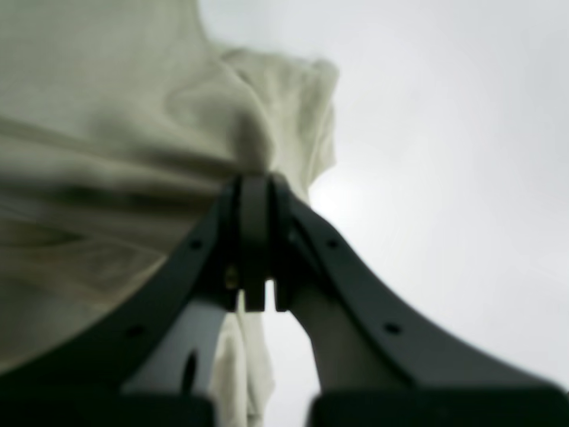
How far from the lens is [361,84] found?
0.19 meters

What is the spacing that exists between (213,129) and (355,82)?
3.76 inches

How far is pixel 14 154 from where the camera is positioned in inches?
4.57

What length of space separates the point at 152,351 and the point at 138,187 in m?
0.09

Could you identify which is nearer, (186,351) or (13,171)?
(186,351)

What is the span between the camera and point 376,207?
21.2cm

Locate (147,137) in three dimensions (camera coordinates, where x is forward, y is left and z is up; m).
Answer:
(0.126, 0.055, 0.030)

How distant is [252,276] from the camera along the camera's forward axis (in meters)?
0.09

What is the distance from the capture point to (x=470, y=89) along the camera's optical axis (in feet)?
0.72

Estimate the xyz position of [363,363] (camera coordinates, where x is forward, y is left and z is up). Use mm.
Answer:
(61, -14, -28)

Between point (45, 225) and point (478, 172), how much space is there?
0.856 ft

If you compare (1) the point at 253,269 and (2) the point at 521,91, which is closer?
(1) the point at 253,269

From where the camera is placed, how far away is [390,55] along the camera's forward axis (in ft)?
0.63

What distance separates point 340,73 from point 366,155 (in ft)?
0.16

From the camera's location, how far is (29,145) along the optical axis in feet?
0.39

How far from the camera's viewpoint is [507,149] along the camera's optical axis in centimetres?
24.6

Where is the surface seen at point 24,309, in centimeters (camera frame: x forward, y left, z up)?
(13.0, 11.0, -4.1)

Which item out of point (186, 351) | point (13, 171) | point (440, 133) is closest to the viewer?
point (186, 351)

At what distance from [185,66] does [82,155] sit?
0.185 ft

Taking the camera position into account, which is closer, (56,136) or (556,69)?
(56,136)

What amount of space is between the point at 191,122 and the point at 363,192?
11.6 centimetres

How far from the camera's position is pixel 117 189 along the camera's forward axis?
128 mm

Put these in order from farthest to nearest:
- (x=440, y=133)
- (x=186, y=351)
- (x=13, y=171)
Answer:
(x=440, y=133), (x=13, y=171), (x=186, y=351)
